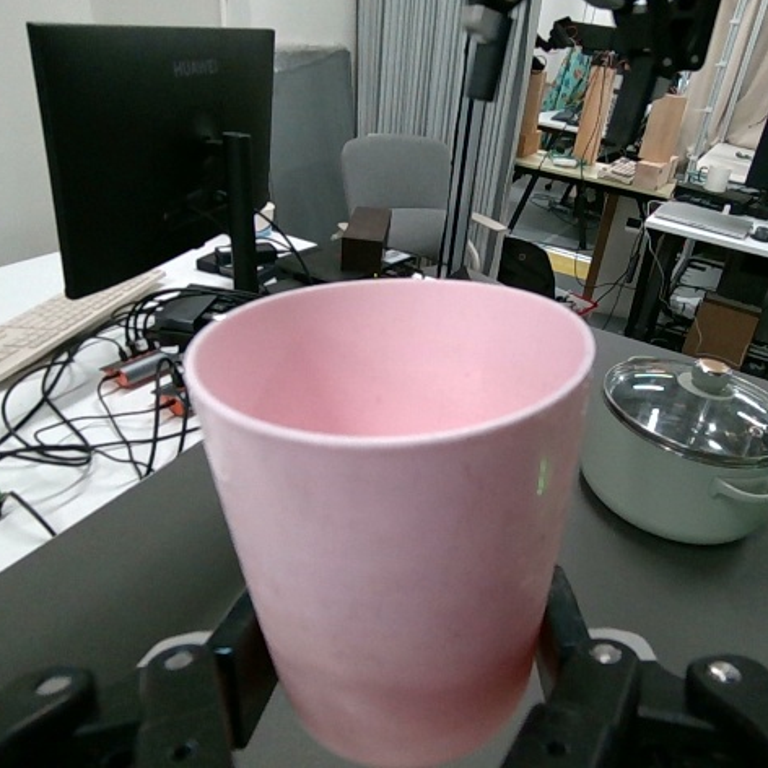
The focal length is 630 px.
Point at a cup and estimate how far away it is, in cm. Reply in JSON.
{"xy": [399, 508], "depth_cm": 8.7}
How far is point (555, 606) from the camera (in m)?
0.135
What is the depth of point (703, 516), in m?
0.714
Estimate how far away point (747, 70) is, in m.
3.313
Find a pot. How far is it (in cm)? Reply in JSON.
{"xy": [692, 451], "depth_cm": 68.2}
